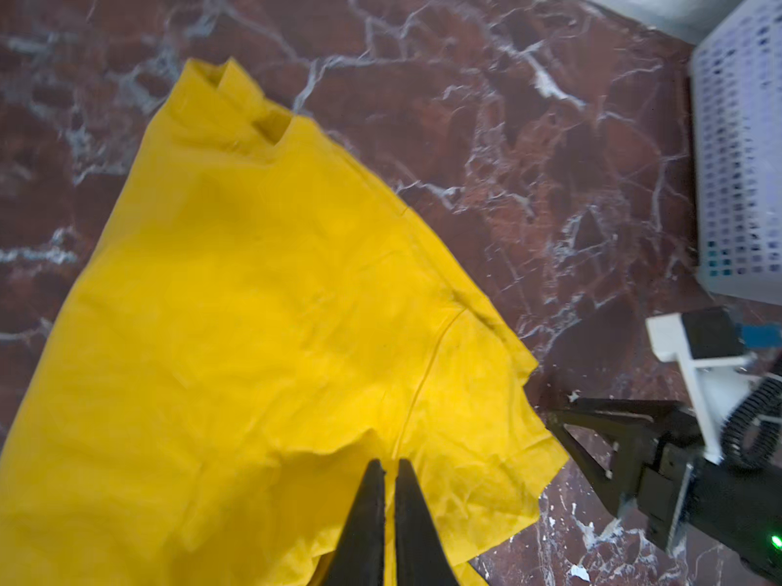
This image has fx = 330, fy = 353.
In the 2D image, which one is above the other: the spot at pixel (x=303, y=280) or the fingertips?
the spot at pixel (x=303, y=280)
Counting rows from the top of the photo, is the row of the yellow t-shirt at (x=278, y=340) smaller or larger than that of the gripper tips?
smaller
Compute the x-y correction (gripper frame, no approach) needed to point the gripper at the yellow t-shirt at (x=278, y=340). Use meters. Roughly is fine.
0.07 to the left, then 0.04 down
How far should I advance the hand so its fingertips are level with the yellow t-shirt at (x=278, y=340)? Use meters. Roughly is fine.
0.12
